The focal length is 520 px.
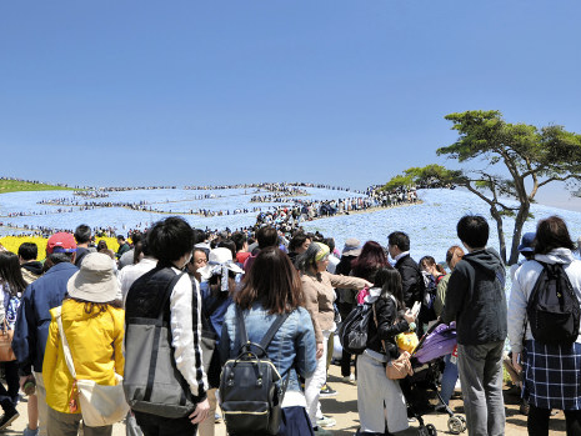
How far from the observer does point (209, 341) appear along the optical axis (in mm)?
2855

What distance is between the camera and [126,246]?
38.2 feet

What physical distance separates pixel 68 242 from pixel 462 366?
3.24 metres

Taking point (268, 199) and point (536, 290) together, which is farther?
point (268, 199)

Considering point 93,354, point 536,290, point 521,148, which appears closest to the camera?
point 93,354

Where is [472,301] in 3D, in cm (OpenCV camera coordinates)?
(128, 59, 366)

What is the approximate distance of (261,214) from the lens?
3729cm

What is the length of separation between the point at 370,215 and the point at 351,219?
1.40 metres

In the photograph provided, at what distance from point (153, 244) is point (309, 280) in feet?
6.41

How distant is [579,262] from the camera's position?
140 inches

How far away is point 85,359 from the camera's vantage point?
9.55 ft

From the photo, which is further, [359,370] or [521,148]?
[521,148]

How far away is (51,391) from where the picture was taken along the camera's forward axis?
306 centimetres

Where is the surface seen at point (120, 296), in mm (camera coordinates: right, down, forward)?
(-1019, 472, 3083)

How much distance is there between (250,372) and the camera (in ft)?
8.03

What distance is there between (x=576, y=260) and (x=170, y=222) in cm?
270

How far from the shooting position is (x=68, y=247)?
4208 millimetres

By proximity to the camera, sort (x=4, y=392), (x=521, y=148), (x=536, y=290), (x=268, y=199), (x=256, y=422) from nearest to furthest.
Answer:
(x=256, y=422) → (x=536, y=290) → (x=4, y=392) → (x=521, y=148) → (x=268, y=199)

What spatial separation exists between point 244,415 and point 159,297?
0.68 meters

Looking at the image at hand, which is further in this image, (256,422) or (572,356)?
(572,356)

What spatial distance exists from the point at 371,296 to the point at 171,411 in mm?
1853

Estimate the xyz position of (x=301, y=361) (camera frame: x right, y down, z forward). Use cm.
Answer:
(6, 74, 267)

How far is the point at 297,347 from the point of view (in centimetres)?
268
